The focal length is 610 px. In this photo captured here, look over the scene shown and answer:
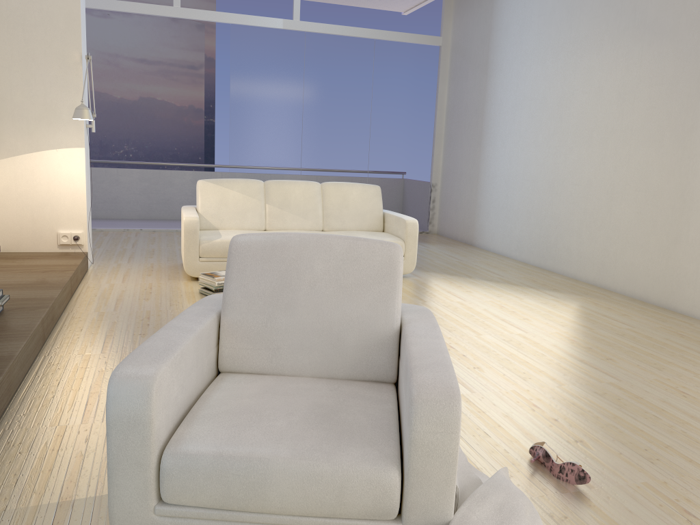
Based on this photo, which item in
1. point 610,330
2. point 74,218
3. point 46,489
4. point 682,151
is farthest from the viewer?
point 74,218

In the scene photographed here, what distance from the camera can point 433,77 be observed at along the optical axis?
348 inches

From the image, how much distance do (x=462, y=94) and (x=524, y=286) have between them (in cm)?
378

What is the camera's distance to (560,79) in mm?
6362

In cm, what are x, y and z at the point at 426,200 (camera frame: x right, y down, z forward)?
(115, -94, 917)

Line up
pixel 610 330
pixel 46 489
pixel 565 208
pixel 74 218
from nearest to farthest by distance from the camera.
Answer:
pixel 46 489 → pixel 610 330 → pixel 74 218 → pixel 565 208

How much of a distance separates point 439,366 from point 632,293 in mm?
4355

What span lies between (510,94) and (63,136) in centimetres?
494

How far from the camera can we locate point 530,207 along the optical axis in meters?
6.90

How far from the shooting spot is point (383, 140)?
8802 mm

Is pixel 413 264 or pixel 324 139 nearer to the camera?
pixel 413 264

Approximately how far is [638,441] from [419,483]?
149 centimetres

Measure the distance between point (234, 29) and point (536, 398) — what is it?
664 centimetres

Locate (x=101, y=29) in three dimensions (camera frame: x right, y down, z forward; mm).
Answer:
(-4989, -4674, 12173)

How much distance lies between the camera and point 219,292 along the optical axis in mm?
4684

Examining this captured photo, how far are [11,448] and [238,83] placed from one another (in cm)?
656

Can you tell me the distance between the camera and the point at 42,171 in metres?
5.24

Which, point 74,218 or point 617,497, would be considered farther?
point 74,218

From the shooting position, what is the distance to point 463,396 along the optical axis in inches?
118

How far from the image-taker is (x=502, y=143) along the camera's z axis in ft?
24.5

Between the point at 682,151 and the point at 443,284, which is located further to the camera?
the point at 443,284

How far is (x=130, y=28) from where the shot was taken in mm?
12710

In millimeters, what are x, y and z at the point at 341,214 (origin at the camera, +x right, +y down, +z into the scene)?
(-86, -484, 6093)
